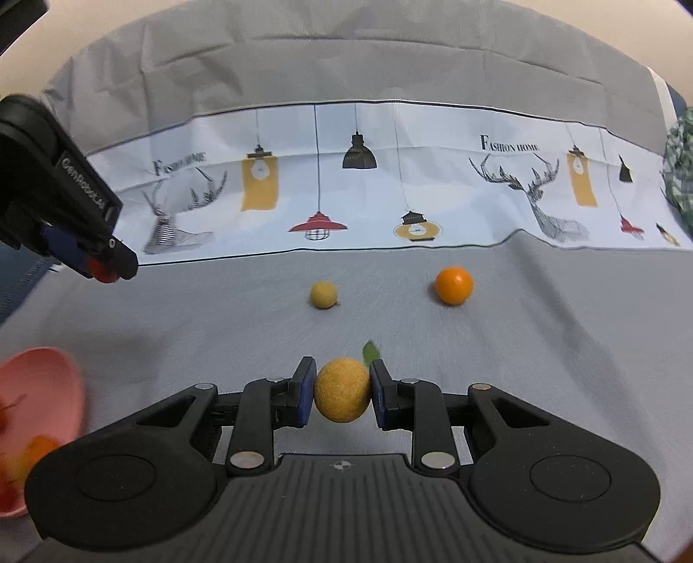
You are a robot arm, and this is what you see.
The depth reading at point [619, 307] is 28 cm.
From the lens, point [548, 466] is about 5 cm away.
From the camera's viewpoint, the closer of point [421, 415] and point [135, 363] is point [421, 415].
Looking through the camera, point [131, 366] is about 26 cm away.
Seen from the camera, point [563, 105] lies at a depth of 48 cm.
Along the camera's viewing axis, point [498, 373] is 24 cm out.
